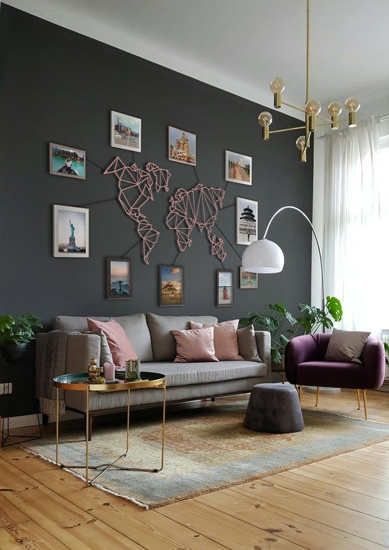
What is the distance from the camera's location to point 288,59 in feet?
20.0

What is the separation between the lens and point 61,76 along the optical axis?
5035 mm

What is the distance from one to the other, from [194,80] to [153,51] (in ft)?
1.99

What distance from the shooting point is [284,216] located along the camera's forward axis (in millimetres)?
7215

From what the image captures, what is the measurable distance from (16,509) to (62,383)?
0.73 meters

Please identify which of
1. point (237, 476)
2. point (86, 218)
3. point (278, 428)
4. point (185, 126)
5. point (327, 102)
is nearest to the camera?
point (237, 476)

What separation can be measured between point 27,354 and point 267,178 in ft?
12.5

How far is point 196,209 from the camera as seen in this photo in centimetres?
614

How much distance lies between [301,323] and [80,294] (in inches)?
102

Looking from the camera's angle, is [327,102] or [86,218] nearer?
[86,218]

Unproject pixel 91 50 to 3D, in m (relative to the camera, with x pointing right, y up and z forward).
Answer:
(-0.98, 2.13, 5.27)

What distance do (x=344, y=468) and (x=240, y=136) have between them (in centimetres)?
432

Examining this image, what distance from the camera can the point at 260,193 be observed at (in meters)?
6.92

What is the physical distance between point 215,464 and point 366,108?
17.5 feet

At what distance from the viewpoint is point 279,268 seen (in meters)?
5.24

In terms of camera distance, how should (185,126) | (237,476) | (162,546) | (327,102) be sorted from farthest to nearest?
(327,102), (185,126), (237,476), (162,546)

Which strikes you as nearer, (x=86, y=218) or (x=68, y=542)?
(x=68, y=542)

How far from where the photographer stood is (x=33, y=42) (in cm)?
483

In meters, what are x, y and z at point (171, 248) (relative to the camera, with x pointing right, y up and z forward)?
(-0.24, 0.28, 5.88)

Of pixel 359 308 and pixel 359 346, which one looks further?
pixel 359 308

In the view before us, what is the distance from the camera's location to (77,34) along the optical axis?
16.9ft

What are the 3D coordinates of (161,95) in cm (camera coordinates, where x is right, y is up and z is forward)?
(-35, 189, 586)

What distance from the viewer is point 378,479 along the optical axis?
10.8 ft
